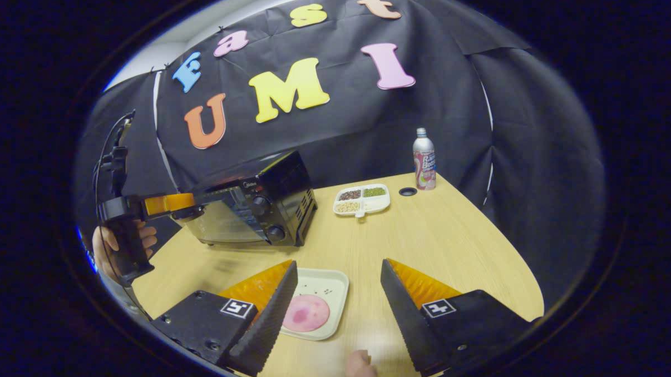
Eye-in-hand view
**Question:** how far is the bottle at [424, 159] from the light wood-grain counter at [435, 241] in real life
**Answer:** ~25.9 cm

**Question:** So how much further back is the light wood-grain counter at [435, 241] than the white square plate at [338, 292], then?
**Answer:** ~5.6 cm

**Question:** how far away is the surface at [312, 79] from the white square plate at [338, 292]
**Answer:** ~82.2 cm

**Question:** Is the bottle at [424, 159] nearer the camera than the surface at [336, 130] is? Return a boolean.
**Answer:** true

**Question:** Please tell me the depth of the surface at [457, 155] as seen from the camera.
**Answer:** ~67.0 cm

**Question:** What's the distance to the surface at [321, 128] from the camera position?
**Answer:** ~71.6 cm

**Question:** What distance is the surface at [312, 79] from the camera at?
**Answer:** ~62.5 cm

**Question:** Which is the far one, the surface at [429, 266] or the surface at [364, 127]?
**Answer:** the surface at [364, 127]

